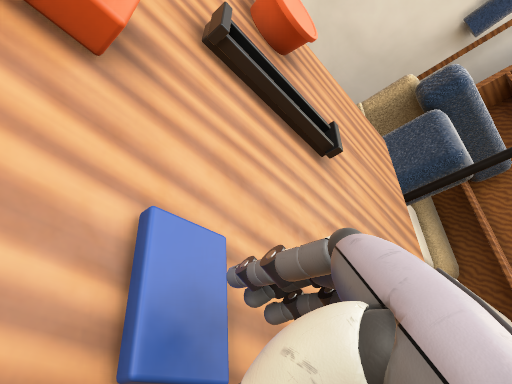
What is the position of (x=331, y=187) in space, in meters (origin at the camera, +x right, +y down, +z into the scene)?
(0.099, -0.006, 0.464)

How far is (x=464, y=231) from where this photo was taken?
1.723m

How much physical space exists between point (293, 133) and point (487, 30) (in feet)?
6.753

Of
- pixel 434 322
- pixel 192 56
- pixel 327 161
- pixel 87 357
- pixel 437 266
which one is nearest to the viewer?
pixel 434 322

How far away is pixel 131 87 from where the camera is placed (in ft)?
0.822

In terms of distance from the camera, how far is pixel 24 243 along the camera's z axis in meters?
0.153

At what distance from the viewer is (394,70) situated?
2.098 meters

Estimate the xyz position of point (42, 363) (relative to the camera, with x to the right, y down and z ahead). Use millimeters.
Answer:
(-84, 68, 139)

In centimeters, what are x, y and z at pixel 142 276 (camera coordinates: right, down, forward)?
(-5.7, 4.2, 17.6)

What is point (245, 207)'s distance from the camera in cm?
29.3

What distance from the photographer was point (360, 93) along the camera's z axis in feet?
7.289

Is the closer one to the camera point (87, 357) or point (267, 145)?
point (87, 357)

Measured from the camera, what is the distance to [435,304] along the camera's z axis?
0.071 m

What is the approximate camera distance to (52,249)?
161 mm

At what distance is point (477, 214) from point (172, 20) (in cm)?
163.2

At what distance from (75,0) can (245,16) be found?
334 mm

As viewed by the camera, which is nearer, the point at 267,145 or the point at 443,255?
the point at 267,145

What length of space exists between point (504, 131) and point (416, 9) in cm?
78.3

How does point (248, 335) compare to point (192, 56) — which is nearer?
point (248, 335)

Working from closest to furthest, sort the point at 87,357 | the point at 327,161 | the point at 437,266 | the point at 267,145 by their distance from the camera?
the point at 87,357 → the point at 267,145 → the point at 327,161 → the point at 437,266

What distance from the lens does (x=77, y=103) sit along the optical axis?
0.208 m

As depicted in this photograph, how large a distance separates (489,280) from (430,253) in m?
0.253

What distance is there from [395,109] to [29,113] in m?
1.606
